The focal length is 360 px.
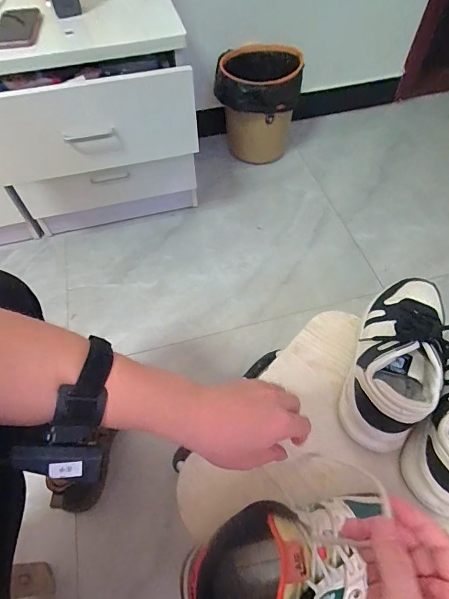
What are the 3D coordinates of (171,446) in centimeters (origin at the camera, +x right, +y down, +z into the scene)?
(-10.9, 30.2, 73.7)

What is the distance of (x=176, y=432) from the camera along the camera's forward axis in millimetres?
301

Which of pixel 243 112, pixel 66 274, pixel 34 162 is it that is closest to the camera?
pixel 34 162

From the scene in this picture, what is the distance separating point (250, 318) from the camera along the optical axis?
90.8cm

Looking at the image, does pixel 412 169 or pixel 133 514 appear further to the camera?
pixel 412 169

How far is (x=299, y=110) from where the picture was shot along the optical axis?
1290mm

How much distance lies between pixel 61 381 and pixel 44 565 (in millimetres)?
570

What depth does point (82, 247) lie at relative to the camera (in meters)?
1.066

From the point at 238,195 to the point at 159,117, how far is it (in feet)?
1.395

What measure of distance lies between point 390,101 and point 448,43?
237 millimetres

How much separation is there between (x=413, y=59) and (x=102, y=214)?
47.84 inches

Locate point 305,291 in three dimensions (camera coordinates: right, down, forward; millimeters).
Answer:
(216, -20, 954)

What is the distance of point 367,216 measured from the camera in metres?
1.088

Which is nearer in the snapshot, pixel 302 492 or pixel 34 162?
pixel 302 492

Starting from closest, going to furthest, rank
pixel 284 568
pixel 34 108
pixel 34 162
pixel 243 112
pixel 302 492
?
pixel 284 568 → pixel 302 492 → pixel 34 108 → pixel 34 162 → pixel 243 112

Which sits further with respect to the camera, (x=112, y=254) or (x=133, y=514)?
(x=112, y=254)

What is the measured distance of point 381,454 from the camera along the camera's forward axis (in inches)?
18.97

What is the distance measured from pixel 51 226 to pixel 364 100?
120.7 centimetres

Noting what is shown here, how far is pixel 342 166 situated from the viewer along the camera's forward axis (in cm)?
123.6

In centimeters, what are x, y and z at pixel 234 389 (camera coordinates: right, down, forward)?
(0.9, 8.4, 33.4)

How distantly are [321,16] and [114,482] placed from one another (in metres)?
1.365

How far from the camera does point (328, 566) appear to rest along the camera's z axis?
1.189 ft

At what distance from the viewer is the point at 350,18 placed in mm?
1120
